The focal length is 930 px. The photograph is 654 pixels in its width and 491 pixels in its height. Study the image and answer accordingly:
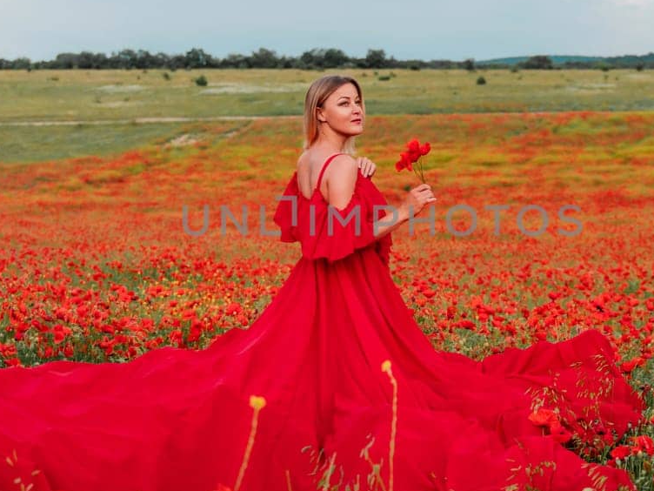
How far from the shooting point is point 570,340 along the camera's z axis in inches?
214

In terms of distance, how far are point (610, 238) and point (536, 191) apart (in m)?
8.81

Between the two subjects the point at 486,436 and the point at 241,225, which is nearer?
the point at 486,436

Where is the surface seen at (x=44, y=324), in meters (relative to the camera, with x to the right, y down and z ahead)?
(-1.83, 0.51, 6.21)

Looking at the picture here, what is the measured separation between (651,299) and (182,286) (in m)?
4.59

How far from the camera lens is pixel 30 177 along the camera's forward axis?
91.0ft

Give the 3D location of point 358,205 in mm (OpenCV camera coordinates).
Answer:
(171, -211, 4951)

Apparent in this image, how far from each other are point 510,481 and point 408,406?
1.12 m

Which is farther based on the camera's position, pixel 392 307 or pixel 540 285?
pixel 540 285

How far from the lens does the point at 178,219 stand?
18.9 metres

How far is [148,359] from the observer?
5.31 metres

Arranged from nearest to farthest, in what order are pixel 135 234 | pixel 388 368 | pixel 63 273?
pixel 388 368 → pixel 63 273 → pixel 135 234

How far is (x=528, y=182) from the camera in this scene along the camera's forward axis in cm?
2573

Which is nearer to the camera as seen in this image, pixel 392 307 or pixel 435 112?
pixel 392 307

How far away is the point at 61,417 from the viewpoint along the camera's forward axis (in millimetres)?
4220

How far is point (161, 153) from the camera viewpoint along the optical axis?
31.9 metres

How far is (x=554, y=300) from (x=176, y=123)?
31.7m

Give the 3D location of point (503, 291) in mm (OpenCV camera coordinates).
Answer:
(1756, 451, 9169)

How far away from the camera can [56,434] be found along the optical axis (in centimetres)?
386

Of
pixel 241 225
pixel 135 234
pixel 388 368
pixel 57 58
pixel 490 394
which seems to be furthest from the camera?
pixel 57 58

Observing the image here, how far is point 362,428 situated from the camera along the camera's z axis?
4.28 metres

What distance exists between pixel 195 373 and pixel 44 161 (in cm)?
2671

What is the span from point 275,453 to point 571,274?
23.0 ft
